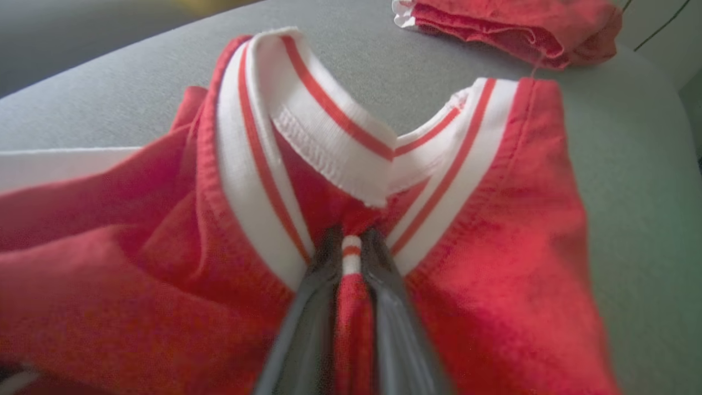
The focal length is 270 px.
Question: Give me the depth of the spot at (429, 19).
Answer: roughly 21.8 centimeters

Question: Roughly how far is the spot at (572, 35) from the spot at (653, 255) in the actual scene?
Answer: roughly 15.7 centimeters

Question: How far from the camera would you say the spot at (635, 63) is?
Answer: roughly 27.5 centimeters

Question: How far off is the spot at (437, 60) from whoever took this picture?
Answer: roughly 19.6 centimeters

